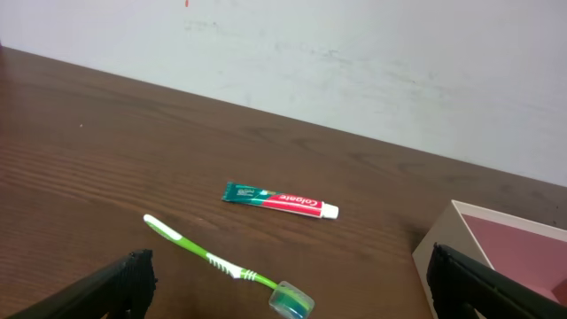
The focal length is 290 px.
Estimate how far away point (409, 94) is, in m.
0.581
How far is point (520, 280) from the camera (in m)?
0.364
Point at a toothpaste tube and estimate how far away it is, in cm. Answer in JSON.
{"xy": [243, 194], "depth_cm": 36.2}
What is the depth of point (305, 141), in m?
0.549
